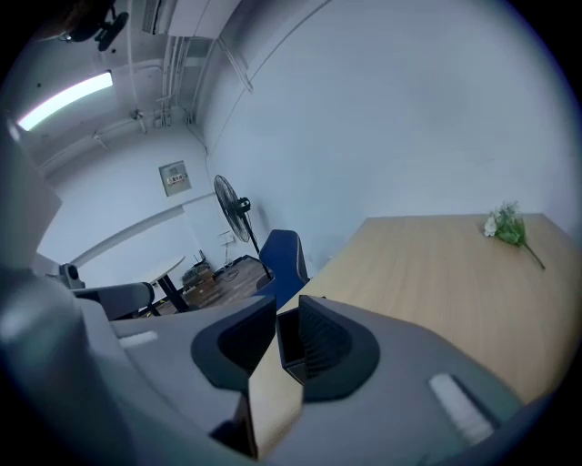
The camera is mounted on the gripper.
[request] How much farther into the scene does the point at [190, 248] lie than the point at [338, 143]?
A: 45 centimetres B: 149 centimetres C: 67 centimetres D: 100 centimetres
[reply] B: 149 centimetres
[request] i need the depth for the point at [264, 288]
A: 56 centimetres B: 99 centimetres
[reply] B: 99 centimetres
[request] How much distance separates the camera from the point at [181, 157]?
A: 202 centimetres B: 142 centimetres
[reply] A: 202 centimetres
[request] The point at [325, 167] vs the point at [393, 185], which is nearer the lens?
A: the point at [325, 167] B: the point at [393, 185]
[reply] B: the point at [393, 185]
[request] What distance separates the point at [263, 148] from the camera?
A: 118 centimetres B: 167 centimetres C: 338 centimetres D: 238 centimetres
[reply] A: 118 centimetres
